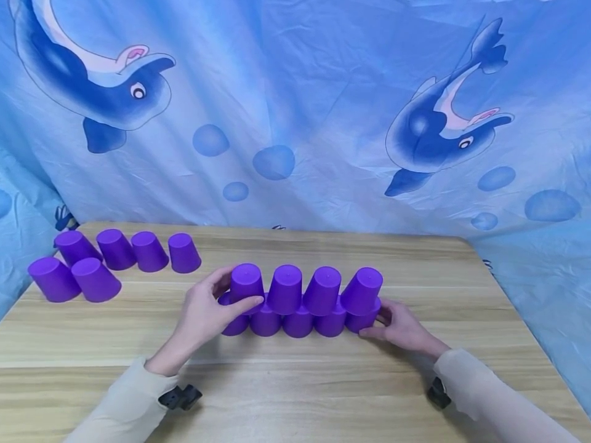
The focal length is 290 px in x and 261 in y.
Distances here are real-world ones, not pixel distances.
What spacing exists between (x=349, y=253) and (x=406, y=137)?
1.093ft

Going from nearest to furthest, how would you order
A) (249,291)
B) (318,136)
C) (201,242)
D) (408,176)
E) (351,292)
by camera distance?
(249,291) → (351,292) → (318,136) → (408,176) → (201,242)

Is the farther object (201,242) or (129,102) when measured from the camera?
(201,242)

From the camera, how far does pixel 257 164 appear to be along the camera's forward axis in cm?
58.1

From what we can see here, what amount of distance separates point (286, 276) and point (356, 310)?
149 millimetres

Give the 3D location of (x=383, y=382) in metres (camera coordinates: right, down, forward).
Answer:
(0.152, 0.306, 0.484)

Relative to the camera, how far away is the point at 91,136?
0.550m

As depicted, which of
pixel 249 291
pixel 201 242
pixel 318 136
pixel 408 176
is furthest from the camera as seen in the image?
pixel 201 242

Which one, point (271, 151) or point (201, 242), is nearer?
point (271, 151)

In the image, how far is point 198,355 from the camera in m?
0.491

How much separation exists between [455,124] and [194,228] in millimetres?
635

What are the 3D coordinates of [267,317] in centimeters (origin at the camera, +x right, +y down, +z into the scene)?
(-4.8, 18.2, 48.8)

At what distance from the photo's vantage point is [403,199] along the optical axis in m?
0.637

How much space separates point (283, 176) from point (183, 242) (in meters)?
0.247

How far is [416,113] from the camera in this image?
498mm

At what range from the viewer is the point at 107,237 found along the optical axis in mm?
565

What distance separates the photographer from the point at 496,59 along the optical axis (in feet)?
1.428

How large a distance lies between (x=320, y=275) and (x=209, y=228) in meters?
0.396

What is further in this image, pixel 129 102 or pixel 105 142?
pixel 105 142

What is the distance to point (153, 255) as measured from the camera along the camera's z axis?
596mm

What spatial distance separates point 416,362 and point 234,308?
13.92 inches

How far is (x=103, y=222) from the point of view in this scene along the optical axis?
713mm

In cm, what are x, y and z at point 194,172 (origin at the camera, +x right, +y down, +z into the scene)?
(-21.4, -11.6, 61.6)
